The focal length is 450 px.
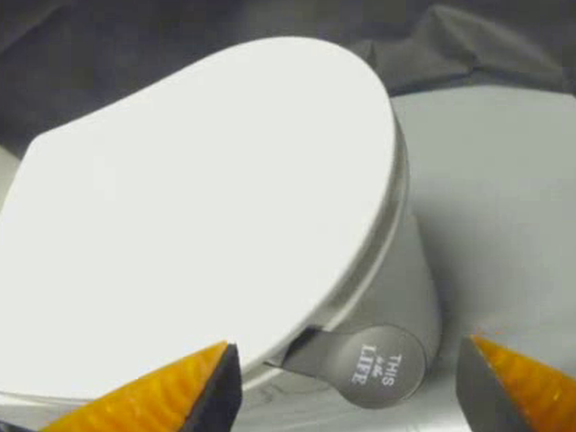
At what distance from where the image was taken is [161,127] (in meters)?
0.420

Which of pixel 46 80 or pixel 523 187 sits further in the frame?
pixel 46 80

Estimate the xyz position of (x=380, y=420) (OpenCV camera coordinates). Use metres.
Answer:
(0.118, 0.338, 0.569)

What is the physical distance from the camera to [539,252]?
1.999 ft

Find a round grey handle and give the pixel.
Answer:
(378,365)

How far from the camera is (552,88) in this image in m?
0.781

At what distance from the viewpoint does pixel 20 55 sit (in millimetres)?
877

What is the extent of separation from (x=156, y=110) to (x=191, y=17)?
59.7 centimetres

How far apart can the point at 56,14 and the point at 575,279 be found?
3.796 ft

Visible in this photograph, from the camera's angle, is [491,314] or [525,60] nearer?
[491,314]

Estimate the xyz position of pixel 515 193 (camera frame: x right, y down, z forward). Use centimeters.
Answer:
(37.9, -3.9, 68.7)

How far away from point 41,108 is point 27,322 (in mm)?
918

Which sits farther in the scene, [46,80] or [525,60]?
[46,80]

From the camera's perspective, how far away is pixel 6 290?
0.384 metres

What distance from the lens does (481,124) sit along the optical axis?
0.804 metres

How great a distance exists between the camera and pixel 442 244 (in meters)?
0.698

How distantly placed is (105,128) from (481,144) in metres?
0.649

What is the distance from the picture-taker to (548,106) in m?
0.755
